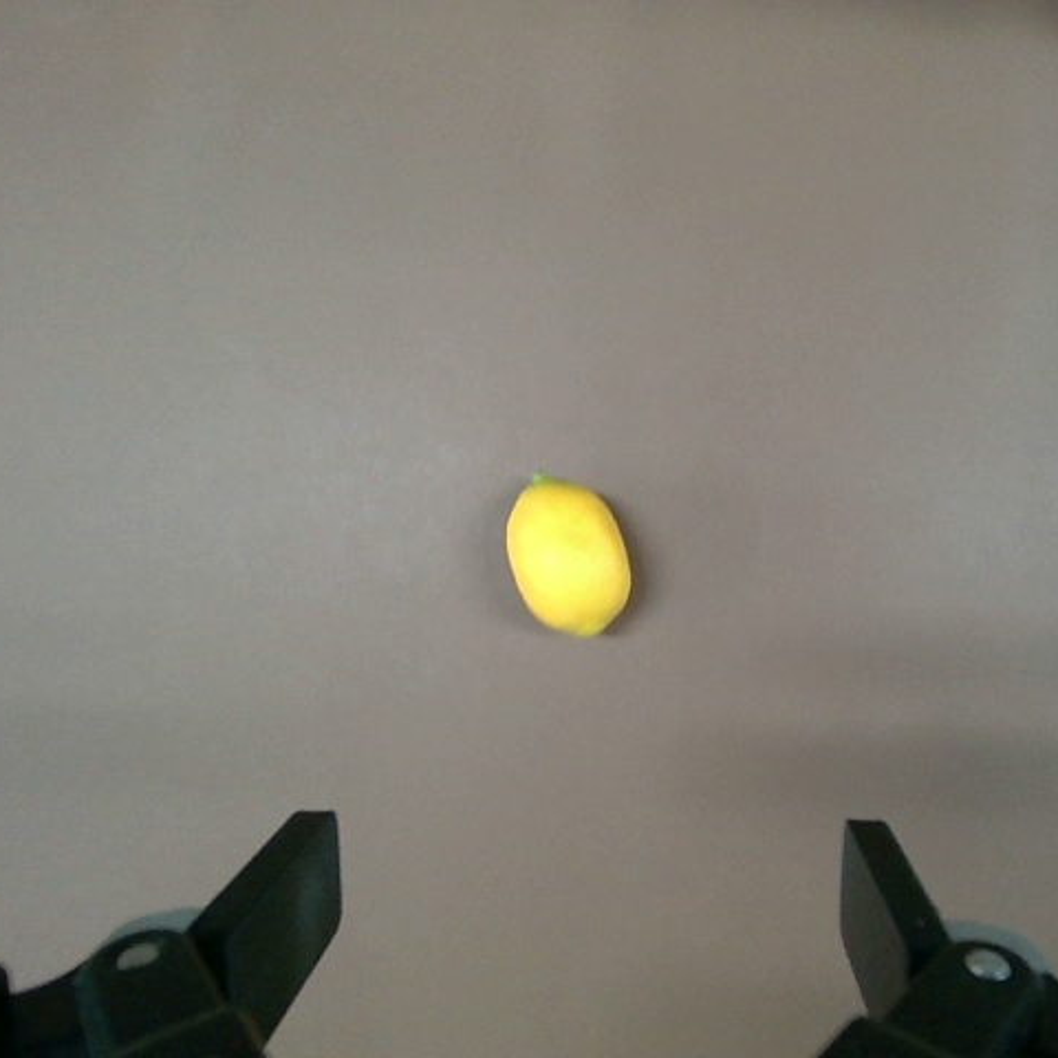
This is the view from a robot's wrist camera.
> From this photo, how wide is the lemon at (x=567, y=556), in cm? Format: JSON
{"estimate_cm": 6.0}
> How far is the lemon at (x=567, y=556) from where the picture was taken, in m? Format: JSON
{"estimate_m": 0.433}
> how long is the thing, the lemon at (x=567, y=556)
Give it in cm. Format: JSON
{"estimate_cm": 8.9}
